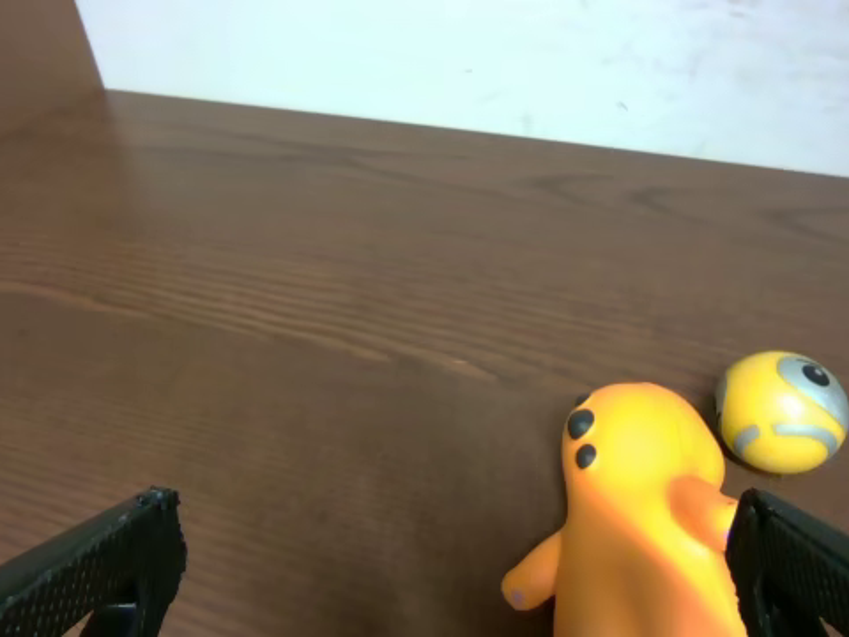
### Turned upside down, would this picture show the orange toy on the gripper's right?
no

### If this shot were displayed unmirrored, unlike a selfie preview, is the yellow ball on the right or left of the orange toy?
right

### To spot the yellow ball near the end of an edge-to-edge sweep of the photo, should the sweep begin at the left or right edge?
left

